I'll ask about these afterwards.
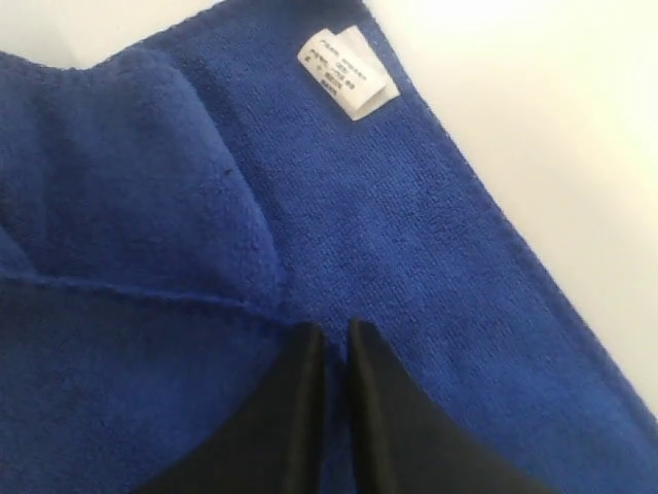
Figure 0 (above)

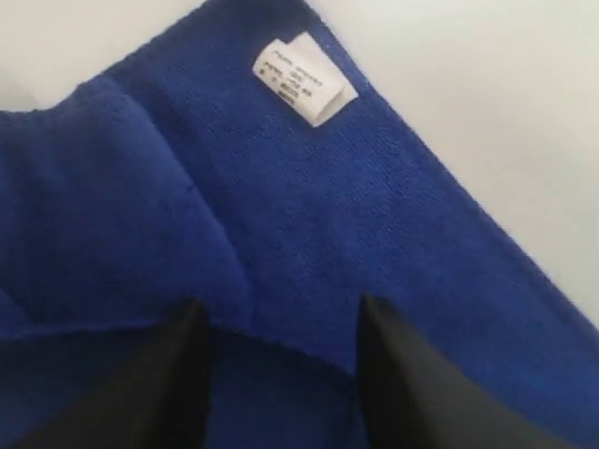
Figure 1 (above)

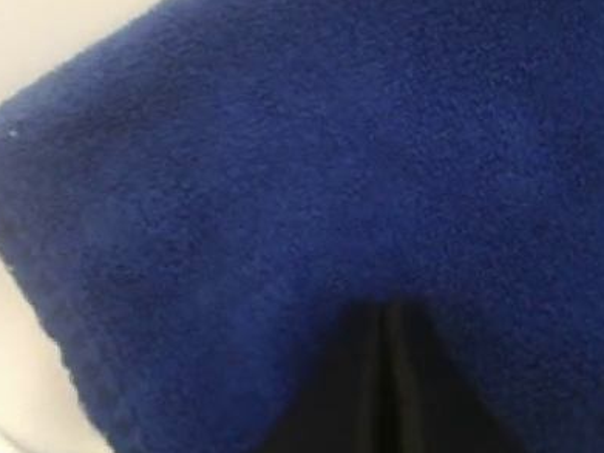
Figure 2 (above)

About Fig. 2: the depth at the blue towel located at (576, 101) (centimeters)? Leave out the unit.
12.6
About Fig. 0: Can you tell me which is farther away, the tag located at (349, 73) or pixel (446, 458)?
tag located at (349, 73)
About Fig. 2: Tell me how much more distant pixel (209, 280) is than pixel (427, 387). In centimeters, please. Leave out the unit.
3.7
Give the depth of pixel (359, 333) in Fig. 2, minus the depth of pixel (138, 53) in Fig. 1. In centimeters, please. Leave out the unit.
-5.2
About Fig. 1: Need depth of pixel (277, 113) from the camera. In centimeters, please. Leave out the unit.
15.0
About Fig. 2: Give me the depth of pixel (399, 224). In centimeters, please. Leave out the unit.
12.5
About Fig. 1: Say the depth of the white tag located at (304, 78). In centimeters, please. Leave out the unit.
14.8
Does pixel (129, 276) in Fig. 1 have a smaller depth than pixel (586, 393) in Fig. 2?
No
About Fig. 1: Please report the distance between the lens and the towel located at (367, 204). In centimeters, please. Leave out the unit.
14.4
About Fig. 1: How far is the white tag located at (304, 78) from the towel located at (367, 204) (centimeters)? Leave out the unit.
3.8
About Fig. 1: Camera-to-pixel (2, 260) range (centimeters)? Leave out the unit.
14.1
